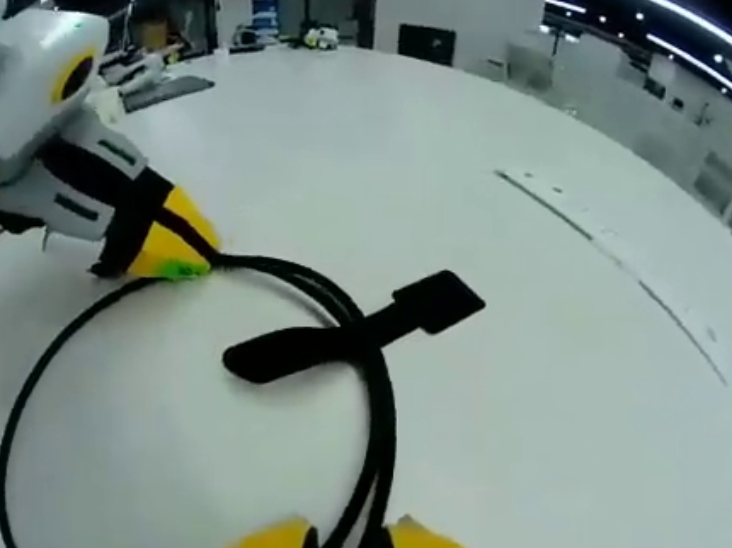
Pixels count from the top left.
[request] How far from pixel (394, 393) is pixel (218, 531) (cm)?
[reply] 9.3
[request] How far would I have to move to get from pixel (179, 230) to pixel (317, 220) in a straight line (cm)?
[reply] 9.4
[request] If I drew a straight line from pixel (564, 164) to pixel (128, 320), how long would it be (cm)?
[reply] 48.8
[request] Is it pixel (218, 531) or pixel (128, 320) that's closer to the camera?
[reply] pixel (218, 531)
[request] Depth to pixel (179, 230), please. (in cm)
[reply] 18.5
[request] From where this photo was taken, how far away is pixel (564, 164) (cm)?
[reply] 40.4
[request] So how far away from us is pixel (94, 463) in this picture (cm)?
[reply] 10.8
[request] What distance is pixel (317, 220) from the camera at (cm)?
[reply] 24.4
